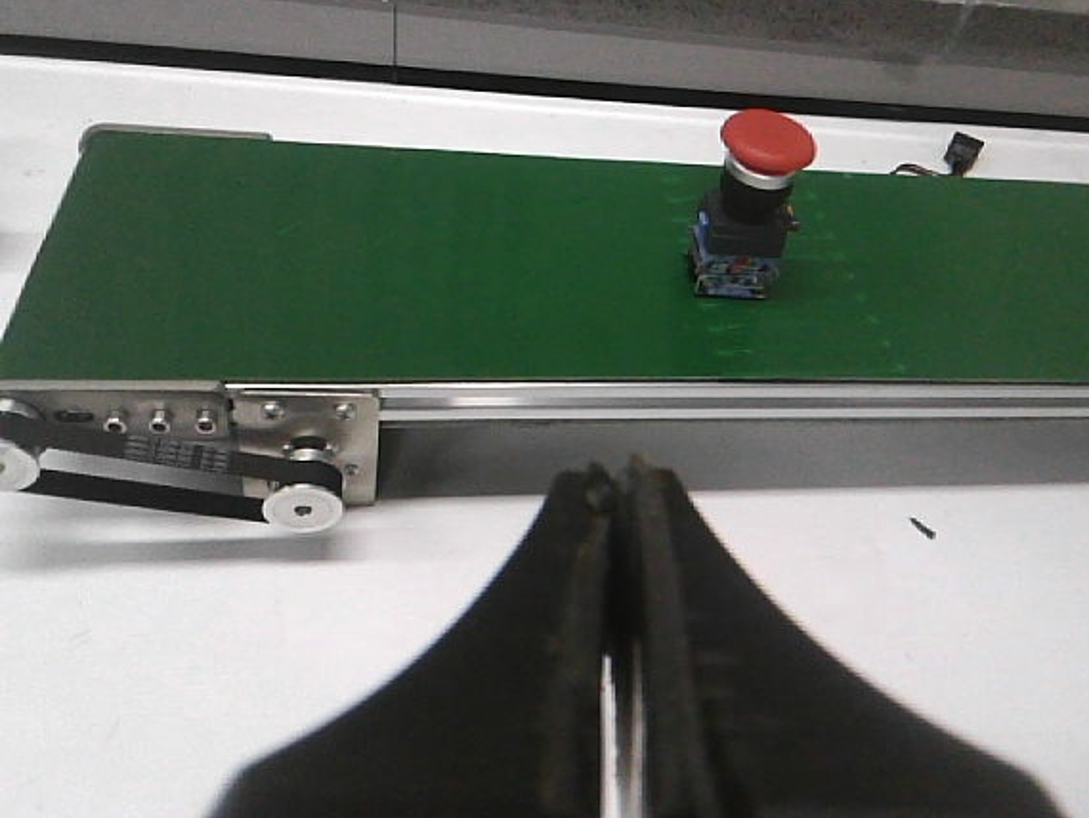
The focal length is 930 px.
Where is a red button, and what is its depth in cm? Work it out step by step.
Position in the image: (770, 144)
Edge pixels: (725, 142), (814, 142)
Apparent size = 814 - 725 = 89 px
Actual size: about 3.6 cm
Depth = focal length * actual size / apparent size = 930 * 3.6 / 89 = 37.6 cm
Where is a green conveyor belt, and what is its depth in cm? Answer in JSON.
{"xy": [201, 258], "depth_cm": 37.0}
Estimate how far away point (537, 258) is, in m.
0.404
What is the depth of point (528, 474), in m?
0.408
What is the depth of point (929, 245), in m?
0.457
